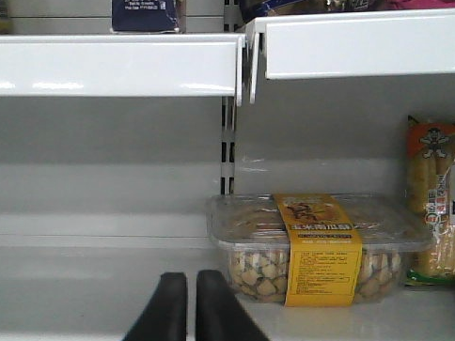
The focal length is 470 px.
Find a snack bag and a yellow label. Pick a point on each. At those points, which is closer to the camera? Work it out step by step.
Snack bag: at (447, 205), depth ≈ 55.4 cm
Yellow label: at (316, 248), depth ≈ 48.3 cm
Comparison: 48.3 < 55.4
Answer: yellow label
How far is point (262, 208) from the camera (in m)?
0.58
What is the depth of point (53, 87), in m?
0.26
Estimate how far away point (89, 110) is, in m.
0.62
